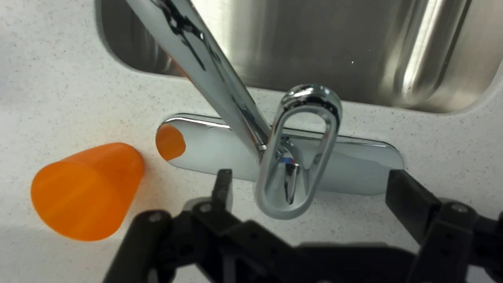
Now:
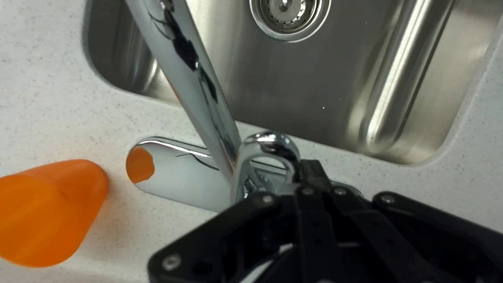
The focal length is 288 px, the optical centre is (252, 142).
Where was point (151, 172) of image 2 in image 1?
[183, 148]
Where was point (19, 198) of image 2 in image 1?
[67, 182]
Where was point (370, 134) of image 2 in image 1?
[406, 84]
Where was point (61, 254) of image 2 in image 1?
[110, 229]
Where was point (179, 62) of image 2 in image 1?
[176, 35]
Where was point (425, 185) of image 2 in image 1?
[470, 134]
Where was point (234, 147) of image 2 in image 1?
[254, 117]
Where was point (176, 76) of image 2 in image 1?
[177, 50]
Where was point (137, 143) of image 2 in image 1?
[163, 121]
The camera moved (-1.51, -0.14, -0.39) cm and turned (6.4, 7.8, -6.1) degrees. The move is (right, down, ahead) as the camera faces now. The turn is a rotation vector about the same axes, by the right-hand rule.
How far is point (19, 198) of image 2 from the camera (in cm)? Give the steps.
Match in image 1: (67, 182)
Lens distortion: small
Without the rotation = (67, 182) rotated by (-6.4, -7.8, 6.1) degrees = (-4, 197)
Disparity in x = -4 - 19 = -23 px
Pixels from centre = -4 - 252 = -256 px
Depth = (focal length · move right - pixels from centre · move ahead) / disparity = (288 · (-1.51) - (-256) · (-0.39)) / (-23) = (-434.88 - 99.84) / (-23) = -534.72 / (-23) = 23.2 cm
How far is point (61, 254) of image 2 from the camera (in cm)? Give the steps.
Match in image 1: (110, 229)
Lens distortion: small
Without the rotation = (110, 229) rotated by (-6.4, -7.8, 6.1) degrees = (38, 255)
Disparity in x = 38 - 61 = -23 px
Pixels from centre = 38 - 252 = -214 px
Depth = (focal length · move right - pixels from centre · move ahead) / disparity = (288 · (-1.51) - (-214) · (-0.39)) / (-23) = (-434.88 - 83.46) / (-23) = -518.34 / (-23) = 22.5 cm
